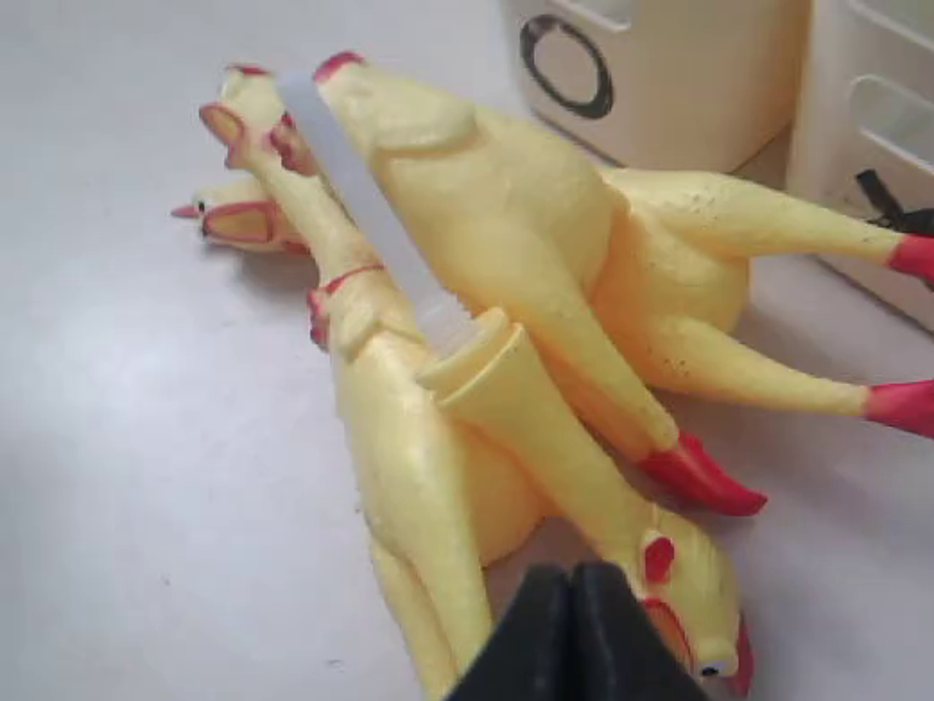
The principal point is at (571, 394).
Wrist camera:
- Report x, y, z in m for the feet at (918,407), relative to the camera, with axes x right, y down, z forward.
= (0.125, 0.005, 0.320)
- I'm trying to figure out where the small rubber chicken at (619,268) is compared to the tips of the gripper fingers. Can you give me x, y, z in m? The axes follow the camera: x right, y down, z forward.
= (0.020, -0.082, 0.234)
